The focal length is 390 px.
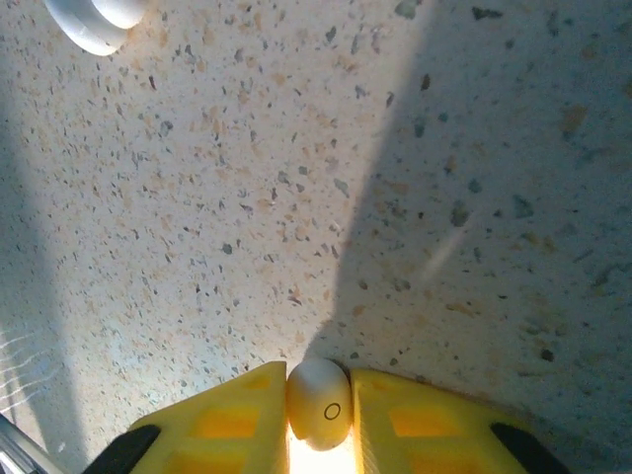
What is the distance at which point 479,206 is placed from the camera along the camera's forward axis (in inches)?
2.50

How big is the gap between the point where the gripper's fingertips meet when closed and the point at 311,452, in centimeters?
3.2

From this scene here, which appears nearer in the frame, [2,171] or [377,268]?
[377,268]

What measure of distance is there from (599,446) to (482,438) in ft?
0.074

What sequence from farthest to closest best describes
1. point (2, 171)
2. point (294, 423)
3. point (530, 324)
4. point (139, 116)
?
1. point (2, 171)
2. point (139, 116)
3. point (294, 423)
4. point (530, 324)

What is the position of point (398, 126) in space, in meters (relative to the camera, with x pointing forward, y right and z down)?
(0.067, 0.014, -0.020)

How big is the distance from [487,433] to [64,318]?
216 mm

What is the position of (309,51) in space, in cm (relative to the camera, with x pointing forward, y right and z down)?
(7.2, -0.1, -3.6)

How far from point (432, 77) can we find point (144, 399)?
177mm

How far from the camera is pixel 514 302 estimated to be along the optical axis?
2.55 inches

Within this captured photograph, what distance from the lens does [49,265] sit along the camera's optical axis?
0.192 meters

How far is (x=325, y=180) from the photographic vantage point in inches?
3.13

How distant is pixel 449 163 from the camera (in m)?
0.064

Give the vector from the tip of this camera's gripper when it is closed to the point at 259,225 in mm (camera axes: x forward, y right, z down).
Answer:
(2, -16, -38)

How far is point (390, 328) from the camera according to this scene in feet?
0.267

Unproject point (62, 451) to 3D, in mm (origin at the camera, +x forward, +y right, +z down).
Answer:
(308, -205, 170)

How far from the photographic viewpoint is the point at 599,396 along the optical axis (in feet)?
0.202

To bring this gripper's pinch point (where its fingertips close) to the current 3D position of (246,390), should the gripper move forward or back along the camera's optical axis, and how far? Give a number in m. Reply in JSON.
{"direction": "back", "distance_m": 0.017}

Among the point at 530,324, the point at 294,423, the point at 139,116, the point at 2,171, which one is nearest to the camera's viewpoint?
the point at 530,324

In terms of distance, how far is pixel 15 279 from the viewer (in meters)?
0.236

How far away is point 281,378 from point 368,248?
0.110 ft

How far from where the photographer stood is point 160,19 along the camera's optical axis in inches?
3.66

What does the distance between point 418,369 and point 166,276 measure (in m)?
0.087

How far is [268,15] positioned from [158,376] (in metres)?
0.140

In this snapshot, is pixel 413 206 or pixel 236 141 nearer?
pixel 413 206

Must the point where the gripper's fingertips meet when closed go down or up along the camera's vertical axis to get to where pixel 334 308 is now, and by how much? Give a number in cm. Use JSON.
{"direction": "up", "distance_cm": 1.9}

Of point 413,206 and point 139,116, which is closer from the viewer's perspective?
point 413,206
